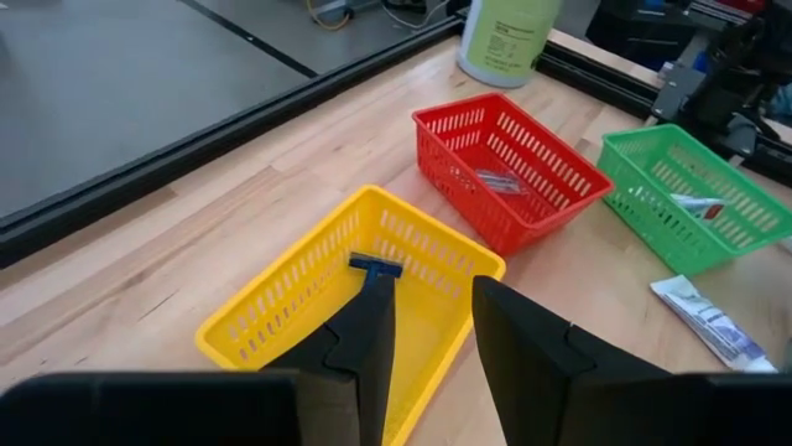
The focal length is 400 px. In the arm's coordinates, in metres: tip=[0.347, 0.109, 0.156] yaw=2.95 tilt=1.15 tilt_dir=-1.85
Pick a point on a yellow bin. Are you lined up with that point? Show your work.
Yellow bin: pixel (306, 285)
Where the gripper would land if lowered vertically: below the picture
Gap right in the picture ≈ -0.048 m
Gap up in the picture ≈ 0.097 m
Picture right, in the arm's axes = (cos(yaw), sin(yaw)) = (cos(2.95), sin(2.95)) = (-0.982, 0.190)
Picture up, in the arm's axes = (-sin(yaw), cos(yaw)) = (-0.190, -0.982)
Move = gap right × picture right + gap up × picture up = -0.048 × (-0.982, 0.190) + 0.097 × (-0.190, -0.982) = (0.029, -0.104) m
Target = tip + move = (0.347, 0.109) + (0.029, -0.104) = (0.376, 0.005) m
Distance to move = √(0.029² + (-0.104)²) = 0.108 m
Lined up (within 0.02 m)? 0.108 ≥ 0.02, so no
